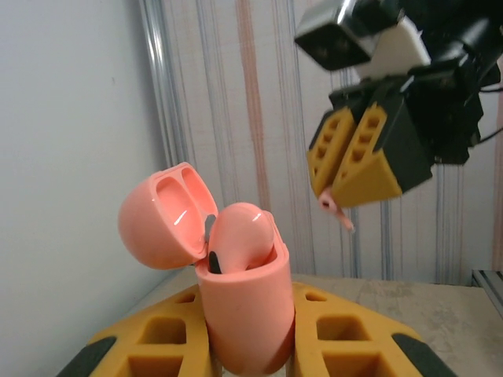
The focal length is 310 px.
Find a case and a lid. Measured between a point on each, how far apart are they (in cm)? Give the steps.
Case: pixel (245, 314), depth ≈ 6.1 cm
Lid: pixel (161, 216), depth ≈ 6.7 cm
Gap in the image plane ≈ 2.6 cm
Depth gap = 6.7 − 6.1 = 0.6 cm
Straight-line distance = √(gap in the image plane² + depth gap²) = √(2.6² + 0.6²) = 2.7 cm
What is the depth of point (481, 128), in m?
0.589
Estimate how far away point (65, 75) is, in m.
0.635
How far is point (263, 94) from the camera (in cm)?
76.2
